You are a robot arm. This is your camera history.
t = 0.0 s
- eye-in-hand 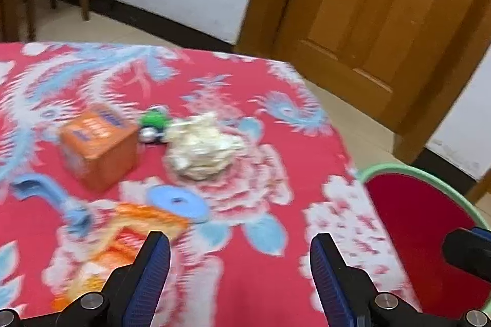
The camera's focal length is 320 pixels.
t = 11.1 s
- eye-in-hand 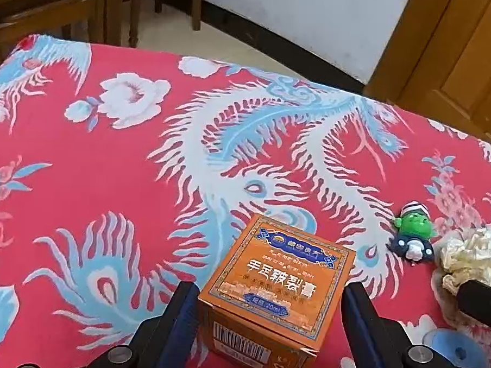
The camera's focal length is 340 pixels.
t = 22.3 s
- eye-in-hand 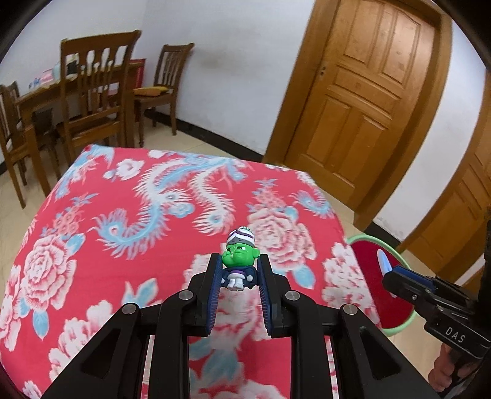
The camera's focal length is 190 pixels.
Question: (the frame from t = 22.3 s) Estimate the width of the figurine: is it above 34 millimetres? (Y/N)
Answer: N

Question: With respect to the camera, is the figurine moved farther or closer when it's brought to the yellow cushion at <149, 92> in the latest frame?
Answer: farther

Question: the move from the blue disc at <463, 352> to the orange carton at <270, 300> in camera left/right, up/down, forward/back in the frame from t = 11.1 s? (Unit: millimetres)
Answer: 117 millimetres left / 58 millimetres up / 56 millimetres back

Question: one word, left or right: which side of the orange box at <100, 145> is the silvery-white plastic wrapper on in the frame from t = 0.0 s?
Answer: right

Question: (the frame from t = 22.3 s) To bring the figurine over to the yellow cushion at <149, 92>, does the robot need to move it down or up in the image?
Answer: up

